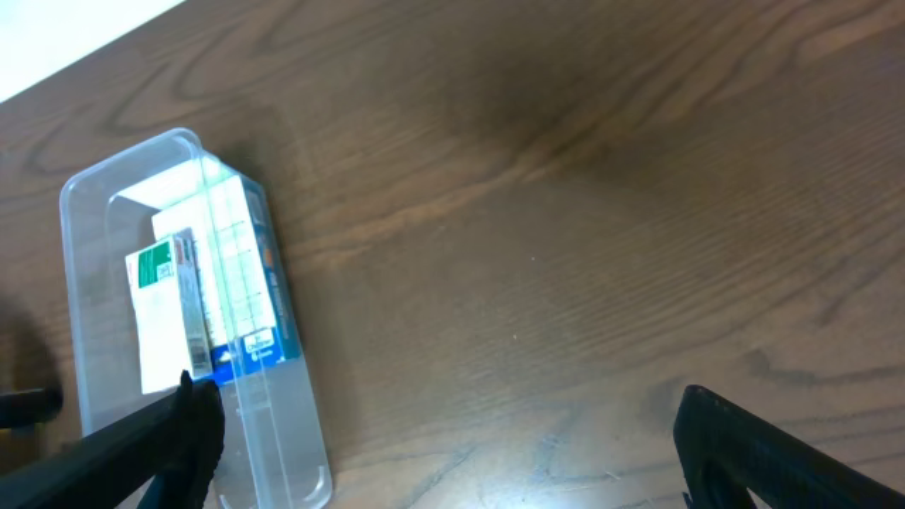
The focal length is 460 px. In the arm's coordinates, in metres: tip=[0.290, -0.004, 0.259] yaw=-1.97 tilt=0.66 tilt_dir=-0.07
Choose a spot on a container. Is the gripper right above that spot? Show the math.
Container: at (272, 474)
Where the gripper would land: (535, 364)
Offset right in the picture ≈ -0.191 m
Offset up in the picture ≈ -0.082 m
Picture right, in the arm's axes = (cos(yaw), sin(yaw)) = (cos(-1.97), sin(-1.97)) = (-0.389, -0.921)
Picture up, in the arm's axes = (-sin(yaw), cos(yaw)) = (0.921, -0.389)
Move = offset right * picture right + offset up * picture up = -0.191 * (-0.389, -0.921) + (-0.082) * (0.921, -0.389) = (-0.001, 0.208) m
Goal = tip + move = (0.290, -0.004) + (-0.001, 0.208) = (0.289, 0.204) m
Distance to move = sqrt((-0.001)^2 + 0.208^2) = 0.208 m
Lined up (within 0.02 m)? 0.208 >= 0.02, so no
